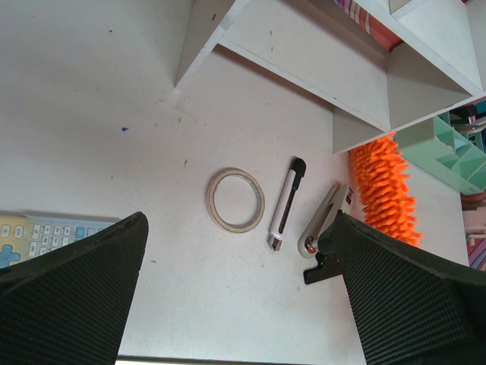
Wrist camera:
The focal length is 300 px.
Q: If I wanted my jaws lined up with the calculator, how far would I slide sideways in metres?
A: 0.204 metres left
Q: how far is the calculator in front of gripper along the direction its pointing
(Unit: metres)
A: 0.060 metres
